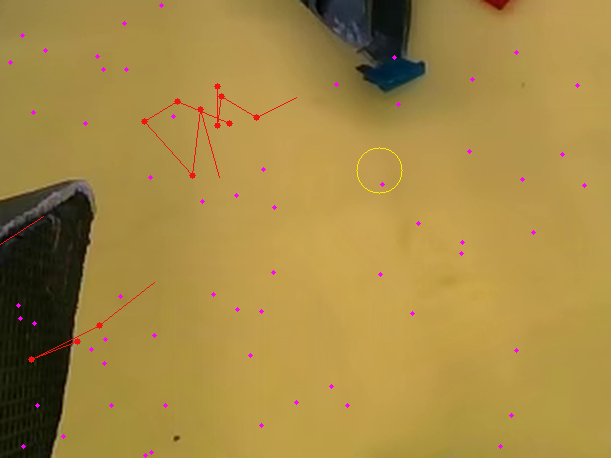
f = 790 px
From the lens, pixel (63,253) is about 9.3 centimetres away.
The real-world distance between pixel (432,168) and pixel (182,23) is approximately 10.6 centimetres.
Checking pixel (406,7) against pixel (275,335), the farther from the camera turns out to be pixel (406,7).
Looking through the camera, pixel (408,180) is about 25.3 centimetres away.
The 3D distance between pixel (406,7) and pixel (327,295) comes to 10.3 centimetres.
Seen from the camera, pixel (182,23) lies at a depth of 28.3 centimetres.
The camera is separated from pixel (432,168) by 25.5 centimetres.
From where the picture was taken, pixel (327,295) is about 23.4 centimetres away.
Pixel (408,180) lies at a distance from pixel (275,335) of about 6.7 centimetres.
